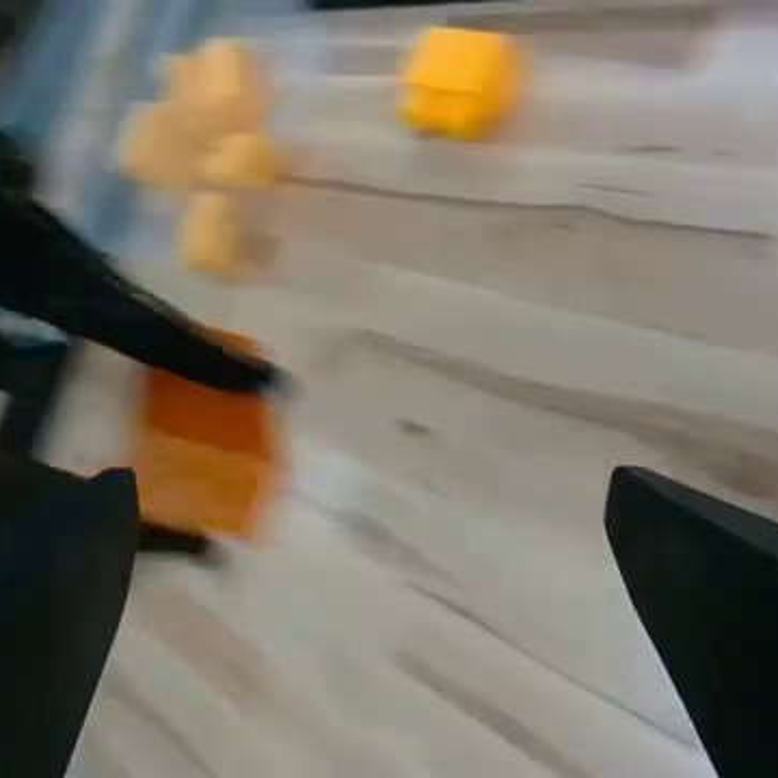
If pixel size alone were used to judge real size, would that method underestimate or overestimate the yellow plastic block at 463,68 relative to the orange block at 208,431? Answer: Underestimate.
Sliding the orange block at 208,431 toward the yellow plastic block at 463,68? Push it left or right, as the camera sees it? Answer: Right.
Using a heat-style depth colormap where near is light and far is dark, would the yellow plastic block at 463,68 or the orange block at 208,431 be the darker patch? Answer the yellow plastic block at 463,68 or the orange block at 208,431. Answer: The yellow plastic block.
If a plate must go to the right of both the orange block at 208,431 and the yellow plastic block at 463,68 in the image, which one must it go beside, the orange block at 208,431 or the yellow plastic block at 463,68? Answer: The yellow plastic block.
